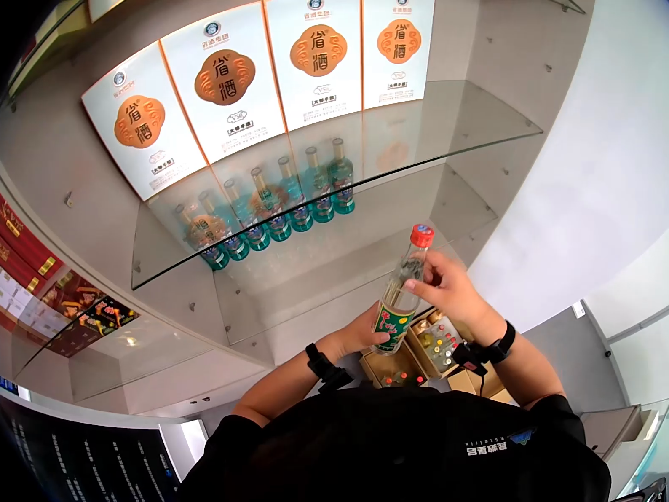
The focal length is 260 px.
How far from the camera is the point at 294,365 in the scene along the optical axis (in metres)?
0.433

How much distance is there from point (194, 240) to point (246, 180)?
221 mm

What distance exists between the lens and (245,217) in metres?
0.682

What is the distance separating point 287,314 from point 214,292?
49.2 centimetres

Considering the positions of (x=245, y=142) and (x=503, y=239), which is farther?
(x=503, y=239)

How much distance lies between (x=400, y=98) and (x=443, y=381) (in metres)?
1.516

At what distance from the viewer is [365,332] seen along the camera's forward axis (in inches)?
16.79

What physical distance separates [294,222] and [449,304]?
0.600 m

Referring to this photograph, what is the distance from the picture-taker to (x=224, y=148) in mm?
455

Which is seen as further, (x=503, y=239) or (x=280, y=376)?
(x=503, y=239)

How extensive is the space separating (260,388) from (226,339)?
335mm

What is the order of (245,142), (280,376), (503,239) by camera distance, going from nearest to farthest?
(280,376) → (245,142) → (503,239)

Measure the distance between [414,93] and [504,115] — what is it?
13.25 inches

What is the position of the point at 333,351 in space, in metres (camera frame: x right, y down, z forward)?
(-0.004, 0.183, 0.448)

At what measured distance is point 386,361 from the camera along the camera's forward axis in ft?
5.132

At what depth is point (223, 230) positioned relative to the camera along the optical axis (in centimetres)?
67.6

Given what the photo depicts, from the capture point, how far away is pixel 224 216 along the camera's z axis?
66.6 centimetres

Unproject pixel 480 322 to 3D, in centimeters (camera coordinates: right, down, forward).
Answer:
(20.7, 10.3, 31.7)

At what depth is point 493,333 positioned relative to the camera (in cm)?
31.1

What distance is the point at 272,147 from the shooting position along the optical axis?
1.925 ft

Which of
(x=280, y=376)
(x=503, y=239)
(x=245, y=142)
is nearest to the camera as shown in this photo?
(x=280, y=376)

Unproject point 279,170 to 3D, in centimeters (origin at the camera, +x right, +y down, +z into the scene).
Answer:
(-15.5, -22.1, 68.1)
